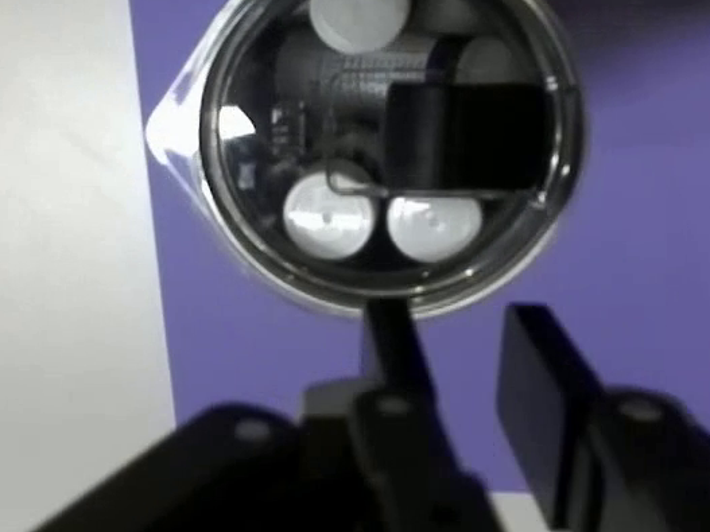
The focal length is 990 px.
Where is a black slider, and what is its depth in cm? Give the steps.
Position in the image: (466, 135)
Edges: (381, 137), (551, 137)
Apparent size = 551 - 381 = 170 px
Physical size ≈ 3.6 cm
Distance from the camera = focal length × physical size / apparent size = 990 × 3.6 / 170 = 21.0 cm
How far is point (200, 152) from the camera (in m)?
0.216
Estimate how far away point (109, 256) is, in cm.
34.0
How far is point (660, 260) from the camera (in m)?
0.312
